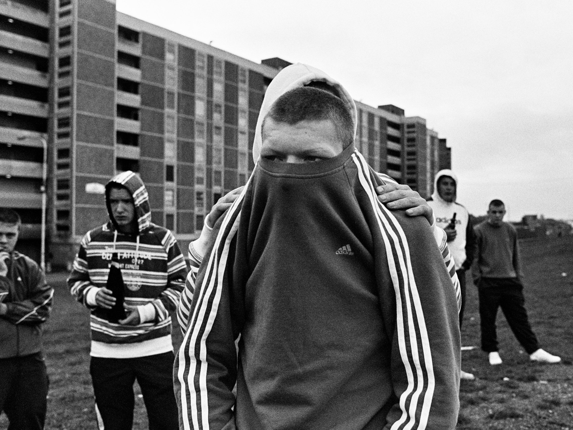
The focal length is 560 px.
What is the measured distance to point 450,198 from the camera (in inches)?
281

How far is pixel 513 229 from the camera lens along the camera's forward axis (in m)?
8.41

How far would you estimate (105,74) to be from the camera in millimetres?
48990

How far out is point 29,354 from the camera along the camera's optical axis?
14.6 feet

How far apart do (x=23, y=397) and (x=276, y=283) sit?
3.52 metres

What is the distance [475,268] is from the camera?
8548 millimetres

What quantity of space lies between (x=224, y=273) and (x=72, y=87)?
49.5 metres

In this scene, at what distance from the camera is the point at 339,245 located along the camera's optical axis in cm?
175

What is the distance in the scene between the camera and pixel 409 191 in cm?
189

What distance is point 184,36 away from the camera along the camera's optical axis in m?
57.2

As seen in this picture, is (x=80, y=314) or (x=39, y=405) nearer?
(x=39, y=405)

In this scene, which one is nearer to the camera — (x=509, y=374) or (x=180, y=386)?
(x=180, y=386)

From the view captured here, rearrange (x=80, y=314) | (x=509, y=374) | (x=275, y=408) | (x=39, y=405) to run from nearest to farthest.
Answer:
1. (x=275, y=408)
2. (x=39, y=405)
3. (x=509, y=374)
4. (x=80, y=314)

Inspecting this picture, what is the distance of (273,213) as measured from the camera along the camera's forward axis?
175 centimetres

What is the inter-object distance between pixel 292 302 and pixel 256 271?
168 millimetres

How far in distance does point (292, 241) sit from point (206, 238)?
0.53 meters

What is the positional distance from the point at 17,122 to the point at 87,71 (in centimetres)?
735

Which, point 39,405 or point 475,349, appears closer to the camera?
point 39,405

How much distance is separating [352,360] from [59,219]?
4963 centimetres

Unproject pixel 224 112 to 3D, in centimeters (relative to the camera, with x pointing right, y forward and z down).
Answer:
(-682, 6104, -1122)

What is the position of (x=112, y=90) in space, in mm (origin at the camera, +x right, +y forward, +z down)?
(-15503, 49534, -11079)

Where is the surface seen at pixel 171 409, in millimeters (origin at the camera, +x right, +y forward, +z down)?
(-867, 4195, 1463)

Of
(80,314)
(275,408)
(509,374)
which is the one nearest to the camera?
(275,408)
